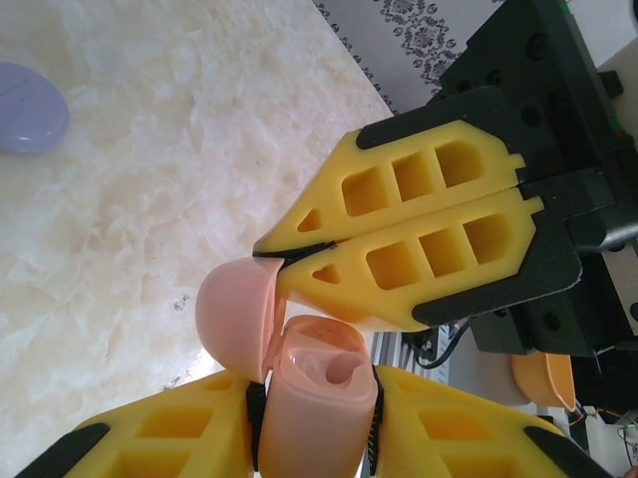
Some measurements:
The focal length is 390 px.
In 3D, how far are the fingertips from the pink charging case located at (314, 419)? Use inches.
0.8 inches
